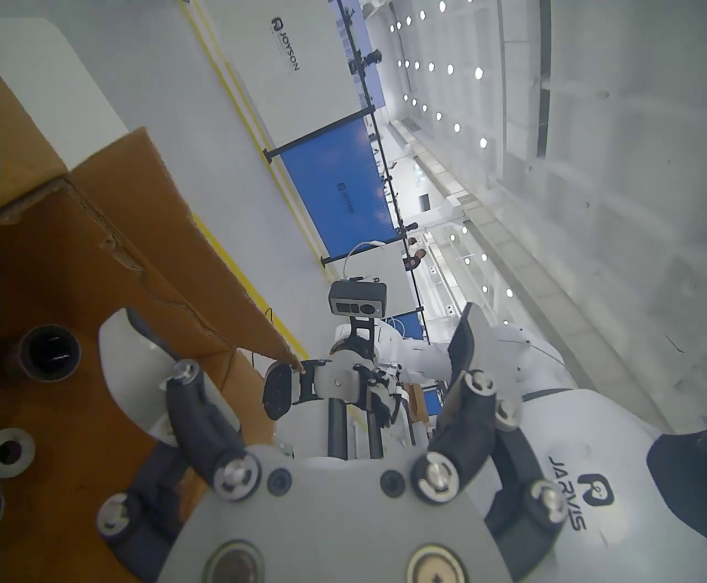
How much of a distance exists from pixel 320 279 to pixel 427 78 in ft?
18.888

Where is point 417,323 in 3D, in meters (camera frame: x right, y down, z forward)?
(1.282, 0.434, 4.238)

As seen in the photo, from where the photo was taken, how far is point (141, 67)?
1310mm

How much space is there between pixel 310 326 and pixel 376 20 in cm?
663.4

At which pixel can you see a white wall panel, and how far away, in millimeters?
[287,56], 2086 millimeters

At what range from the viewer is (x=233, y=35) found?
198.4 cm

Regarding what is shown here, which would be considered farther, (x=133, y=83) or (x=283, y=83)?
(x=283, y=83)

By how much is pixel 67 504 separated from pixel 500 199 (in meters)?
6.969

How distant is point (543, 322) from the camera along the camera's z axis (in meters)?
4.745

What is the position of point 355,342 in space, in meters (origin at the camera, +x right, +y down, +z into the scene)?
(0.025, 0.063, 0.363)

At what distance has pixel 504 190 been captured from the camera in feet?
17.997

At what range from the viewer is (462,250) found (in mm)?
6346

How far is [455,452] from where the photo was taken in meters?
0.066

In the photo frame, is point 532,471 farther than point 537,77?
No

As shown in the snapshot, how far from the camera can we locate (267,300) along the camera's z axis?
1.996 m

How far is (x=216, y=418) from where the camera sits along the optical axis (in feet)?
0.258

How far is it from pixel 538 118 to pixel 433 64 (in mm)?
2799

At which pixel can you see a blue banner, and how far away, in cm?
(343,194), 295.6 cm

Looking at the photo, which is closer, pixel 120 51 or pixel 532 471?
pixel 532 471
